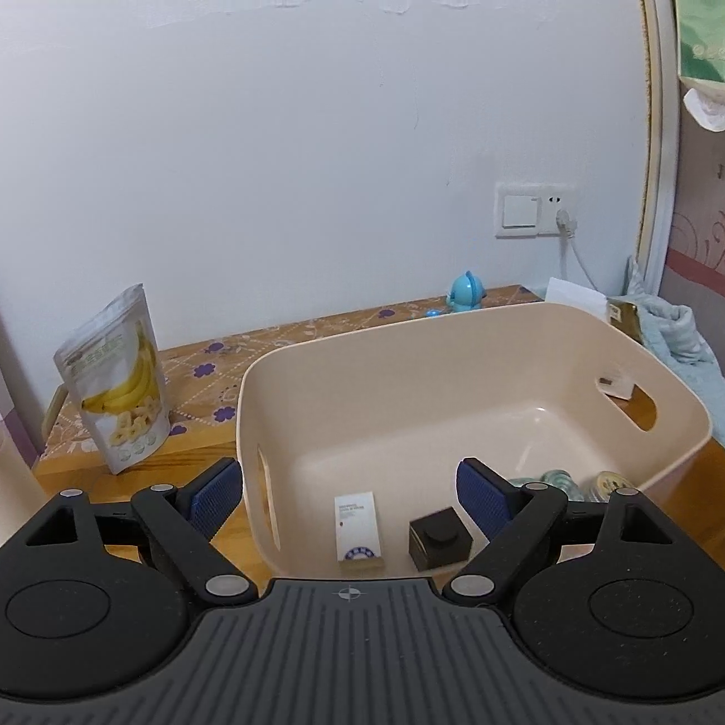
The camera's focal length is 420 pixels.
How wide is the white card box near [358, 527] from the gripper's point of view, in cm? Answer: 3.1
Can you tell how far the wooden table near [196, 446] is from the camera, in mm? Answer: 397
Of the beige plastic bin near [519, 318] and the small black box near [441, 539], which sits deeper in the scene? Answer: beige plastic bin
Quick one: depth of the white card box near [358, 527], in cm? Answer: 28.8
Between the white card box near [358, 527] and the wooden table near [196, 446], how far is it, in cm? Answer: 19.9
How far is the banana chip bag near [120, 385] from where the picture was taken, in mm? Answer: 345
